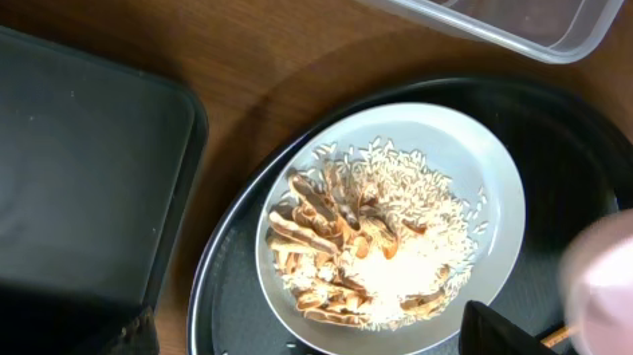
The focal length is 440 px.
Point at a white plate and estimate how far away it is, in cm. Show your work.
Position in the image: (428, 129)
Opposite edges: (286, 325), (493, 135)
Span in the image = sqrt((493 - 286)^2 + (325 - 135)^2) = 281 px
True span: about 18.7 cm
Depth = focal length * true span / span in the image = 440 * 18.7 / 281 = 29.3 cm
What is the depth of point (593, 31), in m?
0.186
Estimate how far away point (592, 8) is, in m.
0.189
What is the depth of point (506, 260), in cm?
31.5
